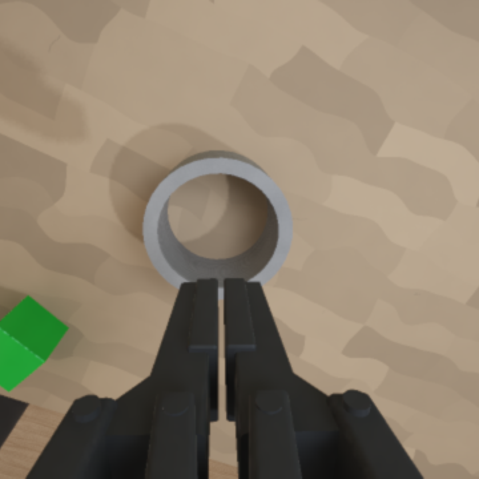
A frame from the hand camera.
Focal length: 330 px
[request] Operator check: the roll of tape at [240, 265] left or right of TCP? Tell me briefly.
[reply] Right.
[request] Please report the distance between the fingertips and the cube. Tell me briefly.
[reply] 202 mm from the fingertips.
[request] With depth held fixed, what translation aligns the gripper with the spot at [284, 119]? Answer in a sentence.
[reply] Go 45 mm to the right and 61 mm up.
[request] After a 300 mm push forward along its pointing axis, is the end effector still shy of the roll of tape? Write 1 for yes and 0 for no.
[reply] 0
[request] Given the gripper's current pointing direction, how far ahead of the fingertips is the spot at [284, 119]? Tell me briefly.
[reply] About 147 mm.
